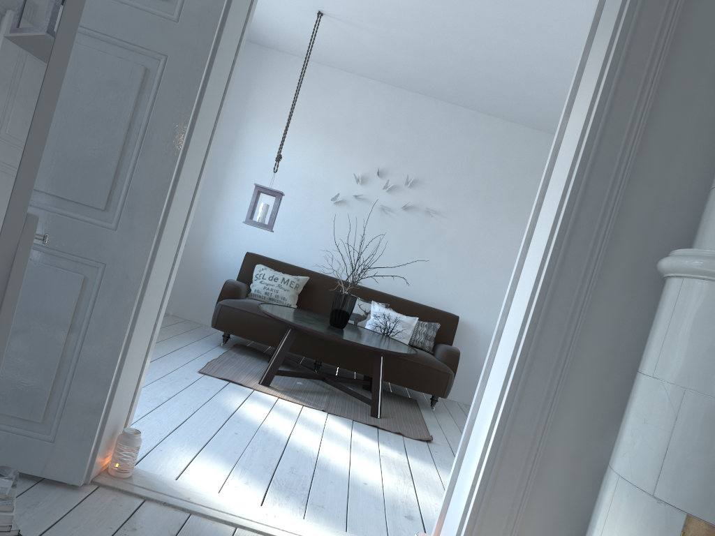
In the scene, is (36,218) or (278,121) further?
(278,121)

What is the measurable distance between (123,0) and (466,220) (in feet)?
14.8

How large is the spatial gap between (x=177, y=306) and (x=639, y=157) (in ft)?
16.2

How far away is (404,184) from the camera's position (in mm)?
6076

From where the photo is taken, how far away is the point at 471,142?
6.11 metres

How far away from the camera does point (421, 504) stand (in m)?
2.97

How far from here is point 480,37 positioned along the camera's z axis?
439 centimetres

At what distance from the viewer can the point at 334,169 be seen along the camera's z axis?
6.12 meters

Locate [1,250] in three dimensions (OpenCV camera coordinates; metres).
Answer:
(-0.83, -0.07, 1.44)

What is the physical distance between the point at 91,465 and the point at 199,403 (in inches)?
52.6

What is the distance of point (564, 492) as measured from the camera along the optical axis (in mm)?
2175

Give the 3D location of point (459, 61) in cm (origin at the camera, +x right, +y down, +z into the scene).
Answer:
(81, -175, 495)

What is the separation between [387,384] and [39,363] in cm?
419

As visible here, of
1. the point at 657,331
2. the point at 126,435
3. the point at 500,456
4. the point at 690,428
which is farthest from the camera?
the point at 126,435

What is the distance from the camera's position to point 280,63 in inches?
240

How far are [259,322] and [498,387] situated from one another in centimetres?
325

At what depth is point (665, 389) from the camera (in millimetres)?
1791

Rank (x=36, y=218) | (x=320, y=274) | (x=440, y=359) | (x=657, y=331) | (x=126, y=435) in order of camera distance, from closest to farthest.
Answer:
(x=36, y=218) < (x=657, y=331) < (x=126, y=435) < (x=440, y=359) < (x=320, y=274)

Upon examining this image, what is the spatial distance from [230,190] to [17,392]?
4.28 meters

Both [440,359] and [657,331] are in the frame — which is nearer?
[657,331]

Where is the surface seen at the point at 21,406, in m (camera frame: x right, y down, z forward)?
(-1.11, 0.42, 2.05)

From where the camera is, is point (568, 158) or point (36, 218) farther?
point (568, 158)

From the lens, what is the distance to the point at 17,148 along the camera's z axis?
1.45 metres
